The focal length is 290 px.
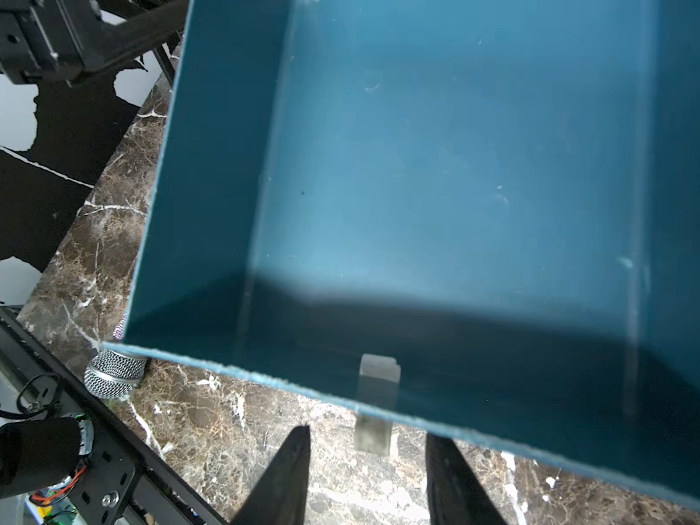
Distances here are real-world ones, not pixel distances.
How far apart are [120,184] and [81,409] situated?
1.022ft

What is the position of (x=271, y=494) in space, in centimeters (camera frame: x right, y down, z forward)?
(-1.7, 4.9, 6.6)

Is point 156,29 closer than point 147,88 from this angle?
Yes

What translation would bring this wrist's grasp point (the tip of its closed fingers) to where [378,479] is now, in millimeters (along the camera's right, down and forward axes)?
(18, 113, 142)

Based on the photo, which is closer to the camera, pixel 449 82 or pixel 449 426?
pixel 449 426

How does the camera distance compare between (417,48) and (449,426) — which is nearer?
(449,426)

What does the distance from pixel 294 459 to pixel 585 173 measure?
15.8 cm

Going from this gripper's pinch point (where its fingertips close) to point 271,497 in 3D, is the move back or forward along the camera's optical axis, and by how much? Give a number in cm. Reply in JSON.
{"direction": "back", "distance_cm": 2.9}

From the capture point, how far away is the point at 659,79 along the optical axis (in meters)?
0.122

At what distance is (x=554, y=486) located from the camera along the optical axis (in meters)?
0.195

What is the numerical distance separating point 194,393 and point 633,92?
0.409 m

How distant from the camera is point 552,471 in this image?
198 millimetres

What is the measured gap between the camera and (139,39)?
14.3cm

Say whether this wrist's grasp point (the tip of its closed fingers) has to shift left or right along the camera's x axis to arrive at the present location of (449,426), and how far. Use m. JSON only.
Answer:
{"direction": "right", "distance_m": 0.022}

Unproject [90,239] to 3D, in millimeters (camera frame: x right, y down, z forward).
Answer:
(-397, -33, 473)

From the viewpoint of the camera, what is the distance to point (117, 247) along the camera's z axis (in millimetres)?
446

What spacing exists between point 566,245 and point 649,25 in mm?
100

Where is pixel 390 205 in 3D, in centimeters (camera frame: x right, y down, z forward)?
(2.1, -2.7, 14.8)

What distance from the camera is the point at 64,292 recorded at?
458mm

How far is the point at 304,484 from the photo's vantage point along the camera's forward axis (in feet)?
0.264

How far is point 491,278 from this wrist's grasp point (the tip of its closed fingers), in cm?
8.6

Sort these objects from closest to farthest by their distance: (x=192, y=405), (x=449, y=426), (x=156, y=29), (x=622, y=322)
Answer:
(x=449, y=426), (x=622, y=322), (x=156, y=29), (x=192, y=405)

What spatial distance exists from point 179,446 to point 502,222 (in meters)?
0.362

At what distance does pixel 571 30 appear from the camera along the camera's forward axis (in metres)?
0.140

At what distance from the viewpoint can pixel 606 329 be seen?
0.124 meters

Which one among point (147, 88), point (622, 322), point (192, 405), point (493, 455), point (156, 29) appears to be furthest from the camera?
point (147, 88)

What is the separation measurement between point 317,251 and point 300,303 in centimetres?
2.6
